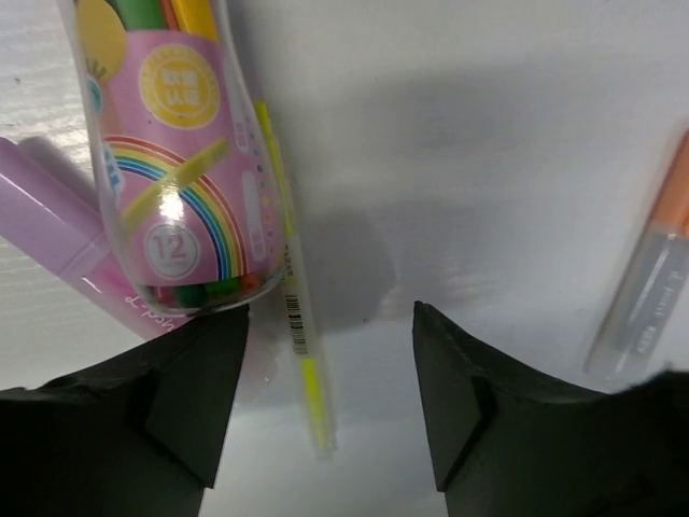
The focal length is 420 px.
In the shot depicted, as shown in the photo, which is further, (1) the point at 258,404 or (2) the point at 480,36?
(1) the point at 258,404

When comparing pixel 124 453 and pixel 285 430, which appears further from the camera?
pixel 285 430

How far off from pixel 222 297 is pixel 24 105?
0.091 metres

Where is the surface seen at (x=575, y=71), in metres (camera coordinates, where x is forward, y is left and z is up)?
(0.159, -0.088, 0.072)

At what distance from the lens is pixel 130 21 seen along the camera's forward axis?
3.78 inches

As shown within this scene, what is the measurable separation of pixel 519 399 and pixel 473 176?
0.116 m

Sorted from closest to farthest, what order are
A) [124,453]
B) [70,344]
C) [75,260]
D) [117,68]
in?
[124,453] < [117,68] < [75,260] < [70,344]

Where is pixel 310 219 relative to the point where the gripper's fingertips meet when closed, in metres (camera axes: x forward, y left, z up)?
(0.006, 0.006, 0.032)

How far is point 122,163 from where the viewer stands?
103 mm

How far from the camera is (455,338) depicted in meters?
0.103

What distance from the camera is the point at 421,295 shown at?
17.2cm

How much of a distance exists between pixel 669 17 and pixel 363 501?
0.778 feet

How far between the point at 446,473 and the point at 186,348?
6.5 centimetres

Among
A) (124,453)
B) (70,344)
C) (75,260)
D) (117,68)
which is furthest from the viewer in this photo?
(70,344)

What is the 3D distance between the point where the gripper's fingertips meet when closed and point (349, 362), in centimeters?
3.6

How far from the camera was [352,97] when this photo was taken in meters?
0.147

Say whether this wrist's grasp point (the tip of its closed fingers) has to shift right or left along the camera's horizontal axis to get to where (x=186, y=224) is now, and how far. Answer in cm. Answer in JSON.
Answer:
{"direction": "left", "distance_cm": 3.3}

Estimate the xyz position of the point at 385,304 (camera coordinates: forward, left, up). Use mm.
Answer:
(170, -17, -17)

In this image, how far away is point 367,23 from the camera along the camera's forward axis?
0.141 meters

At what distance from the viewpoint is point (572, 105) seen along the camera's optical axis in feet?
0.532

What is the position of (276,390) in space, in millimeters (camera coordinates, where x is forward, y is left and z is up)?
(172, 28, -52)

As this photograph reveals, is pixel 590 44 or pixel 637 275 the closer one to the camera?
pixel 590 44

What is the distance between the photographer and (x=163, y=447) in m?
0.082

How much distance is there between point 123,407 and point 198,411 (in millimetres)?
35

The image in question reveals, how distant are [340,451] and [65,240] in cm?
13.6

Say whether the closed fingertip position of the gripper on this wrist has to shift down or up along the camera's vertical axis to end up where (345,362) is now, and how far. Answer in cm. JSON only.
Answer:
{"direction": "down", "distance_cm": 2.5}

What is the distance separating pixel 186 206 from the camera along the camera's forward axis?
10.5 cm
